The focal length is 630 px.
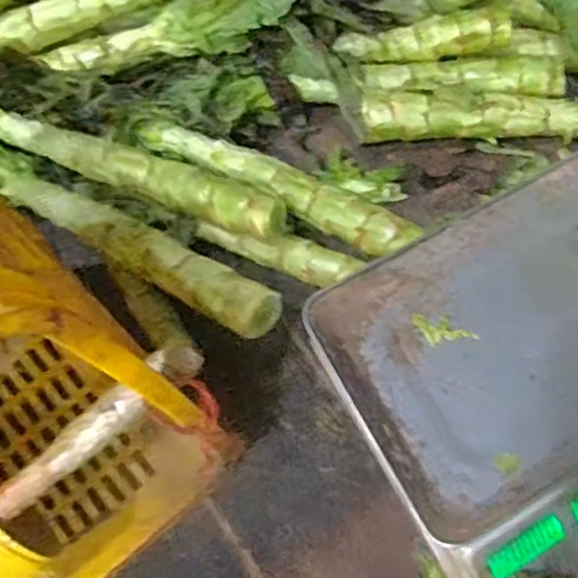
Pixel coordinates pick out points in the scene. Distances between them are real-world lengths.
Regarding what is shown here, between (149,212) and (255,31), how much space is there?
0.761 feet

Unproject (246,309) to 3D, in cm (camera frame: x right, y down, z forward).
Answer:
(-3.1, 2.0, 59.3)

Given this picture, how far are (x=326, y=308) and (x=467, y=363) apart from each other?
0.131 metres

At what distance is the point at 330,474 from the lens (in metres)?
0.602

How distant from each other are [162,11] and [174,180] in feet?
0.709

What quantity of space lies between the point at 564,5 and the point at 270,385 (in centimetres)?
54.6

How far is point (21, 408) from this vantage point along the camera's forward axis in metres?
0.683

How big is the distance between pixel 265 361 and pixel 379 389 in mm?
185

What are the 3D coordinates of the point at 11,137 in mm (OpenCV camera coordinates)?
(-275, -157, 766)

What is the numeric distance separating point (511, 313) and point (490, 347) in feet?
0.124

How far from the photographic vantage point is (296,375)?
2.149 ft

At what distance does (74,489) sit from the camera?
0.626 metres

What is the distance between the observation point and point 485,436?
18.65 inches

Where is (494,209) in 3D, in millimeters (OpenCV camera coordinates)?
(192, -73, 557)

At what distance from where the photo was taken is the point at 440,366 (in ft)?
1.670

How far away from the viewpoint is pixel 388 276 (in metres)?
0.554

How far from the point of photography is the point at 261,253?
69.1cm

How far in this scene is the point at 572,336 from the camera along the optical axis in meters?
0.499

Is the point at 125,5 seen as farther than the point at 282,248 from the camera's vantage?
Yes
